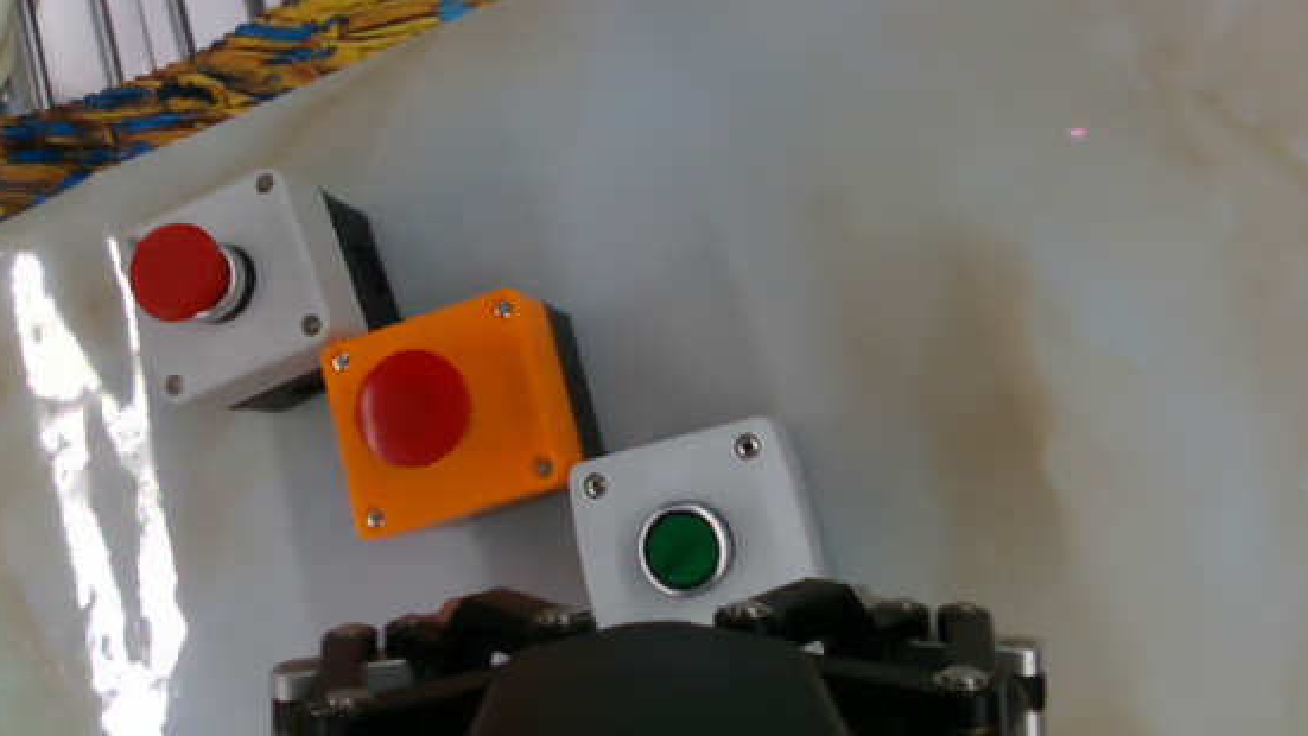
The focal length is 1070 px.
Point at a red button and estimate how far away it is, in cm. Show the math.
Position in the image: (411, 395)
Edges: (413, 352), (413, 466)
Apparent span = 466 - 352 = 114 px
Real span ≈ 3.8 cm
Depth = focal length · real span / apparent span = 1070 · 3.8 / 114 = 35.7 cm
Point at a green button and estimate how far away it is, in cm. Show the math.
Position in the image: (682, 544)
Edges: (682, 511), (682, 592)
Apparent span = 592 - 511 = 81 px
Real span ≈ 2.5 cm
Depth = focal length · real span / apparent span = 1070 · 2.5 / 81 = 33.0 cm
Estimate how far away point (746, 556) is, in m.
0.34
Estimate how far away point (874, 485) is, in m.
0.41
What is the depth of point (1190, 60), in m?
0.40
